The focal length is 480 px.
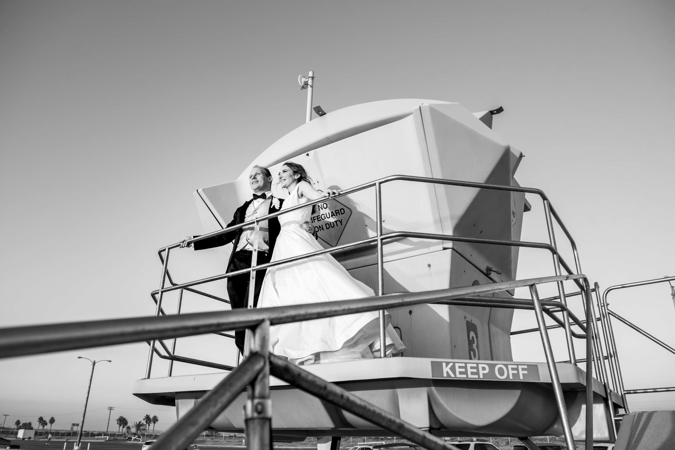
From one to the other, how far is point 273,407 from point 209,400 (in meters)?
2.51

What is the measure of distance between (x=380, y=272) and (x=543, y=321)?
1.03m

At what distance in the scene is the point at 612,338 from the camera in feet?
15.7

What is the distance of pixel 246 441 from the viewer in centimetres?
101

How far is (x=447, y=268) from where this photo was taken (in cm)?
406

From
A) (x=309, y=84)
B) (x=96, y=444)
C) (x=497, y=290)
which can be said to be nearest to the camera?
(x=497, y=290)

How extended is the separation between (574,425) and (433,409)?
109cm

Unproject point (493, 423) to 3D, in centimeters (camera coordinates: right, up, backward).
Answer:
(97, -124, -296)

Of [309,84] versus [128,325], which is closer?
[128,325]

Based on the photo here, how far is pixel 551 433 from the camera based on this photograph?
3371 millimetres

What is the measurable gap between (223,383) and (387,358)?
1.91 metres

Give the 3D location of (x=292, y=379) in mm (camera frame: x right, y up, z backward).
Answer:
(-107, -372, -1145)

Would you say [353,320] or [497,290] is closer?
[497,290]

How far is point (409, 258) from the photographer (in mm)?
4281

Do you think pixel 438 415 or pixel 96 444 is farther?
pixel 96 444

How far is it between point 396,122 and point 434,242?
44.1 inches

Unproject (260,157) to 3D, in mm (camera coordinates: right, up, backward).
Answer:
(-861, 757, -5316)

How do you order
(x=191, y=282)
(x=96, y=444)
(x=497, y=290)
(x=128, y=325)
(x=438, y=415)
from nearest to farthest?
(x=128, y=325) < (x=497, y=290) < (x=438, y=415) < (x=191, y=282) < (x=96, y=444)

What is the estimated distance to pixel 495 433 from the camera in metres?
3.56

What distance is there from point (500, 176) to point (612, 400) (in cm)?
209

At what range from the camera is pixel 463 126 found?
13.7ft

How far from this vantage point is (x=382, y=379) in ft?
9.30

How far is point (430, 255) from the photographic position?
4.18 metres
